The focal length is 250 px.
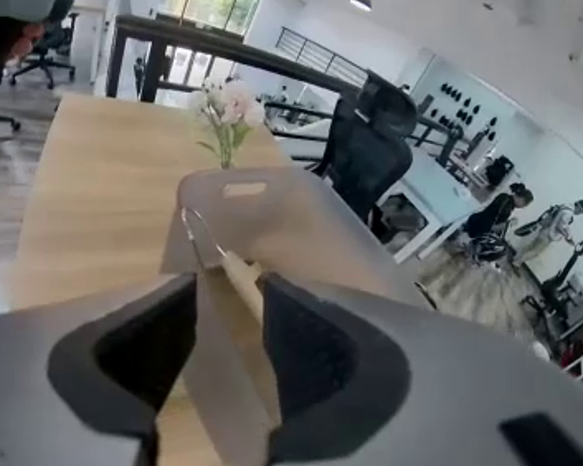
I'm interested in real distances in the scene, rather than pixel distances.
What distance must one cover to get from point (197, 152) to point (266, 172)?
0.42 metres

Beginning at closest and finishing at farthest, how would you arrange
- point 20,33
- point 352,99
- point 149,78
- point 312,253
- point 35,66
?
point 20,33, point 312,253, point 149,78, point 352,99, point 35,66

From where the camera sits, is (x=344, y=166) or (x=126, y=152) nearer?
(x=126, y=152)

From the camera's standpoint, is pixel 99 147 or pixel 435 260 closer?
pixel 99 147

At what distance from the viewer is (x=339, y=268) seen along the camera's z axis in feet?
1.37

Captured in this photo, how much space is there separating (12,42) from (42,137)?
72.63 inches

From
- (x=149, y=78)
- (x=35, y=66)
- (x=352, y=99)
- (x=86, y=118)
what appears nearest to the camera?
(x=86, y=118)

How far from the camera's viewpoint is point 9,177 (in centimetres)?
83.2

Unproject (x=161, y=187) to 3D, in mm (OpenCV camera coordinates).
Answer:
(-300, -94, 520)

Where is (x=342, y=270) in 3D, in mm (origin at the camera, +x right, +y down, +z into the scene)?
(80, 59, 415)

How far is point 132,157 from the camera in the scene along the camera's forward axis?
52.2 centimetres

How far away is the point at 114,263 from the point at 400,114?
993 mm

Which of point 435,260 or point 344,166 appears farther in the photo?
point 435,260

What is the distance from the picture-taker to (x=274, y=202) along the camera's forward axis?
417mm

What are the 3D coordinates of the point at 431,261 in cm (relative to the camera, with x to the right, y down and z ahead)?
(141.4, 34.2, 255.9)

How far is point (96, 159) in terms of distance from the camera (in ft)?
1.49

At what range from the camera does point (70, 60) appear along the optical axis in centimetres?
157.2

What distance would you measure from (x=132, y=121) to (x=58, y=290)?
21.26 inches

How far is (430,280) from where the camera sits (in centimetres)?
230.3

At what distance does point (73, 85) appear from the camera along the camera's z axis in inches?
57.22

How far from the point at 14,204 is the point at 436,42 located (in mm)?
6821

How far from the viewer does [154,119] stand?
2.142 ft

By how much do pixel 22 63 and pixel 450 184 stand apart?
4012 mm
